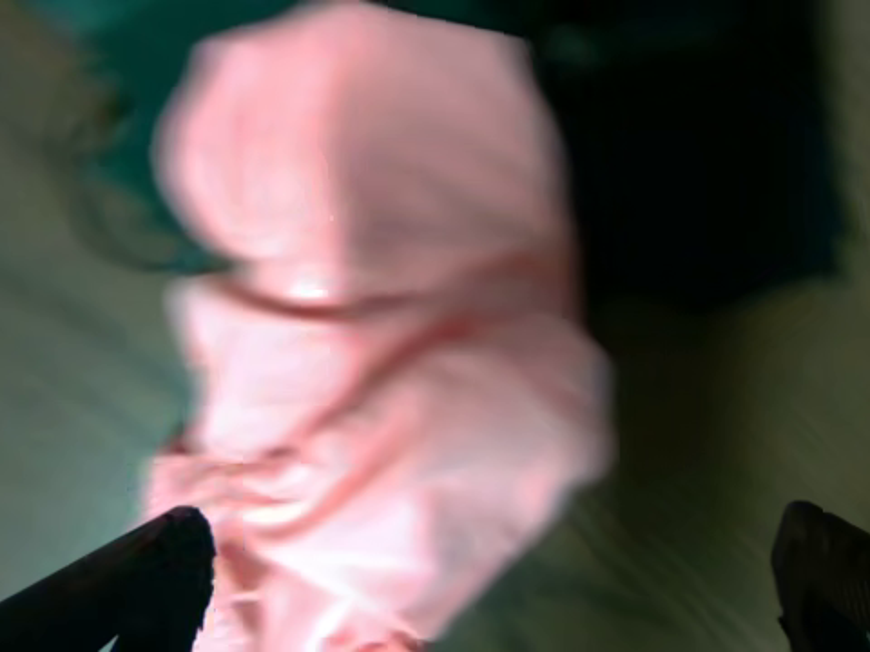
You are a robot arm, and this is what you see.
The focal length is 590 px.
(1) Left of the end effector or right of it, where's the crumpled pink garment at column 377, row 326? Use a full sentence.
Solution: Relative to the end effector, the crumpled pink garment at column 377, row 326 falls on the left.
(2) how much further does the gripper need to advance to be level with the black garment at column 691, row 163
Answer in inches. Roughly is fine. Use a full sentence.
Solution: Counting only the direction the gripper points, the black garment at column 691, row 163 is ahead of the jaw tips by 7 inches.
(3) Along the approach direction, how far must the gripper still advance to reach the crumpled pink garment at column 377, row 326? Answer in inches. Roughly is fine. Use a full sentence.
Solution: The axial distance from the jaws to the crumpled pink garment at column 377, row 326 is 4 inches.
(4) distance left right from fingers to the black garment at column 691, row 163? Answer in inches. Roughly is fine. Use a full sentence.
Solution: The lateral offset of the black garment at column 691, row 163 from the gripper fingertips is 3 inches to the right.
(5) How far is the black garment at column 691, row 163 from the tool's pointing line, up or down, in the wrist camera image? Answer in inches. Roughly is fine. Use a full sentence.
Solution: Looking through the wrist camera, the vertical separation between the gripper's forward line and the black garment at column 691, row 163 is 1 inch up.
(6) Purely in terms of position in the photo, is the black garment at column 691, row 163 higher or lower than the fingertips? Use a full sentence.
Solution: In the photo, the black garment at column 691, row 163 appears higher than the fingertips.
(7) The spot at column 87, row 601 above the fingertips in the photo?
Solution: No.
